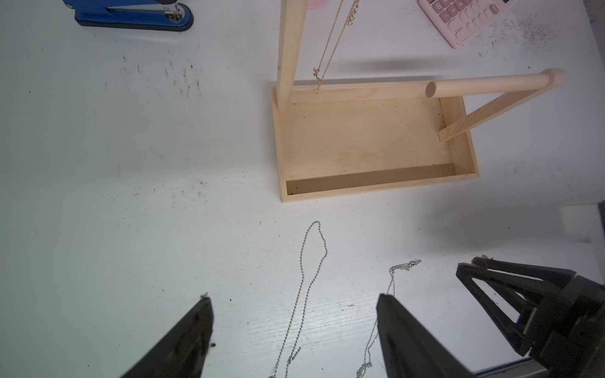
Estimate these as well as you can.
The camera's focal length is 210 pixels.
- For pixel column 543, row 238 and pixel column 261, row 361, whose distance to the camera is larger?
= pixel column 543, row 238
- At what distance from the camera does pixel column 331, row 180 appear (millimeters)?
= 322
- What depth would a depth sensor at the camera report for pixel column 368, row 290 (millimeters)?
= 309
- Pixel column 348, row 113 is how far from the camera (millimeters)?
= 341
